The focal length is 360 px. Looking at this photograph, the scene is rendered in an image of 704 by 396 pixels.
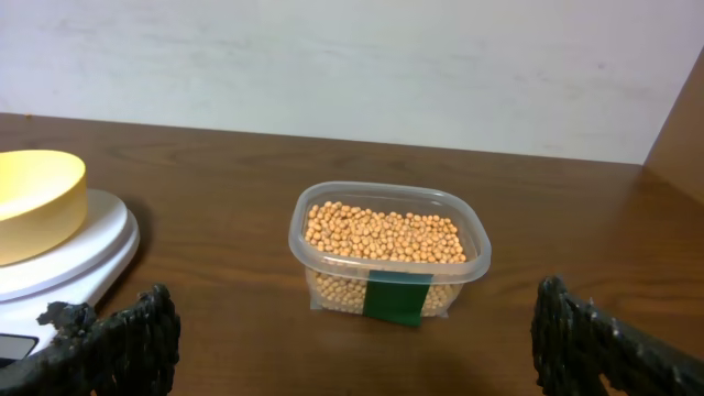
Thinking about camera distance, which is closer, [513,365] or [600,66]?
[513,365]

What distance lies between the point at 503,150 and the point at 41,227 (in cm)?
63.2

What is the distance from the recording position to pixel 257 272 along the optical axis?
13.18 inches

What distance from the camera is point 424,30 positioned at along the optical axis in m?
0.524

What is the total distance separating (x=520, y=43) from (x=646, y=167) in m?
0.351

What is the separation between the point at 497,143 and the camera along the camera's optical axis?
625mm

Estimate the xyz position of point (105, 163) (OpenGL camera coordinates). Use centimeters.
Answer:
(-33.9, 4.6, -49.3)

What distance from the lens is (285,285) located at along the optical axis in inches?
12.76

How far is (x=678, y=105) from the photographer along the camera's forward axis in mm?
590

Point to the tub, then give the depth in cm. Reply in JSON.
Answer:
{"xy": [387, 303], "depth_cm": 27.9}

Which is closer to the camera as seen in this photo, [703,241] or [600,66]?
[703,241]

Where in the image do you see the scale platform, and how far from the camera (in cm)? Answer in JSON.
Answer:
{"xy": [81, 253], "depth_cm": 27.6}

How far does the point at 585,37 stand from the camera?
536 mm

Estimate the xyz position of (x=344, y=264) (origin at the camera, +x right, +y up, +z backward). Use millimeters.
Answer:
(-2, -48, -250)

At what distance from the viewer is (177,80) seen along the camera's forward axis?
552 millimetres

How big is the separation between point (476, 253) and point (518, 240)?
17.6 cm

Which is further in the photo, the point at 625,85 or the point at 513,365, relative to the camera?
the point at 625,85

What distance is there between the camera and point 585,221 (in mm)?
472

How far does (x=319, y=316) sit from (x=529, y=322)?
187mm
